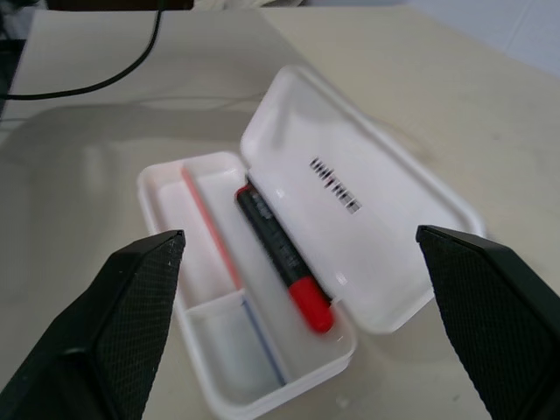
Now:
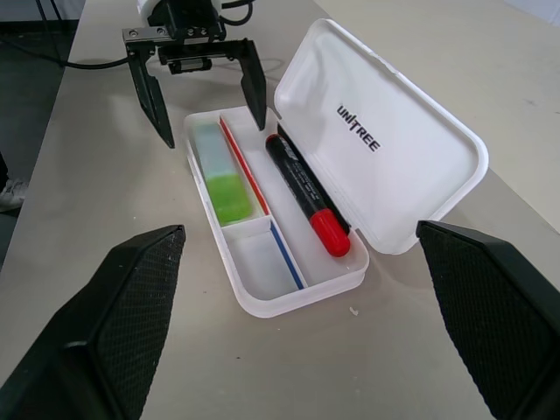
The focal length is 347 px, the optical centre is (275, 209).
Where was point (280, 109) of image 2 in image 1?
[248, 158]
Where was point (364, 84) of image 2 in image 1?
[340, 139]
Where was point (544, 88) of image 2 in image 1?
[509, 121]
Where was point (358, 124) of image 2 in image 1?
[334, 181]
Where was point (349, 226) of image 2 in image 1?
[332, 297]
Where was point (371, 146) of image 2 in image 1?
[350, 206]
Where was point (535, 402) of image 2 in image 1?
on the gripper
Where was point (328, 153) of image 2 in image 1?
[304, 211]
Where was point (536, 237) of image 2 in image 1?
hidden
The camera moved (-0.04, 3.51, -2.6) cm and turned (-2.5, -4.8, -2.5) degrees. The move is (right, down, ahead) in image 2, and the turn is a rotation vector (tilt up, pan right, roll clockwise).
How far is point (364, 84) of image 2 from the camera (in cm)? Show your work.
In image 1: (340, 139)
Lens distortion: small
Without the rotation = (340, 139) rotated by (2.5, 4.8, 2.5) degrees = (375, 125)
Parallax in y = 125 - 84 = 41 px
Pixels from centre = 125 - 209 = -84 px
Depth = (focal length * move down - pixels from centre * move ahead) / parallax = (347 * 3.51 - (-84) * (-2.6)) / 41 = (1217.97 - 218.4) / 41 = 999.57 / 41 = 24.4 cm
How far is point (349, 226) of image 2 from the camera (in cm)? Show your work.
In image 1: (332, 297)
Lens distortion: small
Without the rotation = (332, 297) rotated by (2.5, 4.8, 2.5) degrees = (358, 285)
Parallax in y = 285 - 226 = 59 px
Pixels from centre = 285 - 209 = 76 px
Depth = (focal length * move down - pixels from centre * move ahead) / parallax = (347 * 3.51 - 76 * (-2.6)) / 59 = (1217.97 - (-197.6)) / 59 = 1415.57 / 59 = 24.0 cm
